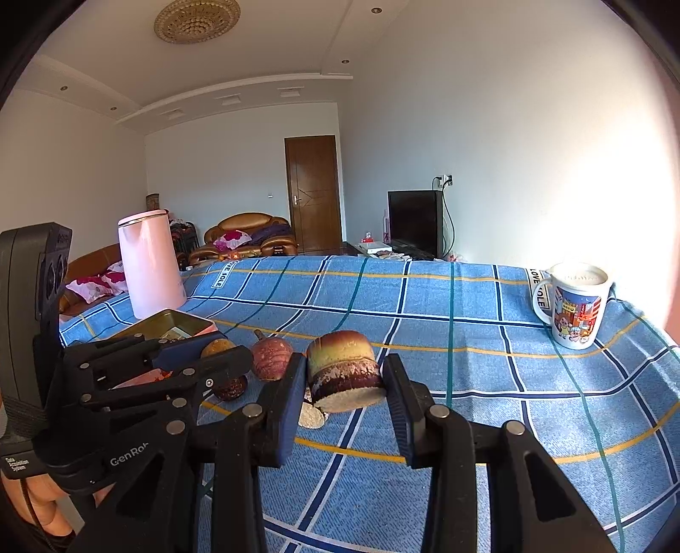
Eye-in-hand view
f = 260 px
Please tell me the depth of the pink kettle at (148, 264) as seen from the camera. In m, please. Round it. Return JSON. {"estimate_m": 0.4}
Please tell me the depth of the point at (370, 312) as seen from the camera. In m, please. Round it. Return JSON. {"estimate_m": 0.4}
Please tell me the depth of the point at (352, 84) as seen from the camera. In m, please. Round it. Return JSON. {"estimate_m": 2.9}
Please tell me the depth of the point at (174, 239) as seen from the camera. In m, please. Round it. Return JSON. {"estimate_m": 3.3}
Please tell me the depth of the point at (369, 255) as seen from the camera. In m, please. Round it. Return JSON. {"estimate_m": 2.2}
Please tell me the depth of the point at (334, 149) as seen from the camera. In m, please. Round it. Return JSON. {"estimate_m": 4.1}
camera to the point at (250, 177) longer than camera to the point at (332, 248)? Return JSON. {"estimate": false}
